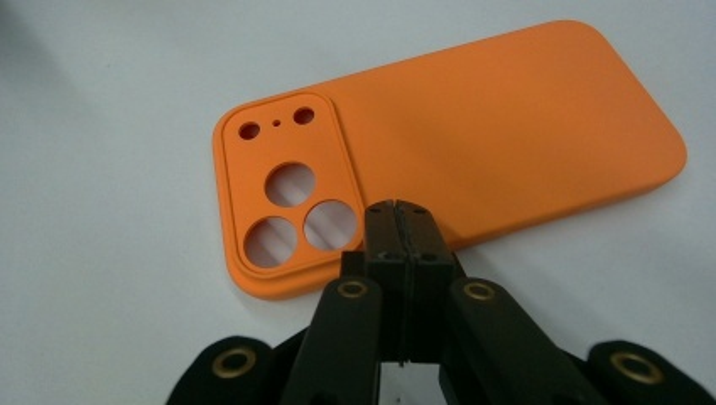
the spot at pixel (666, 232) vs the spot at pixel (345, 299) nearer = spot at pixel (345, 299)
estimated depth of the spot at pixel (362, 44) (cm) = 16
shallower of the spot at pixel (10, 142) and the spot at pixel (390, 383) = spot at pixel (390, 383)
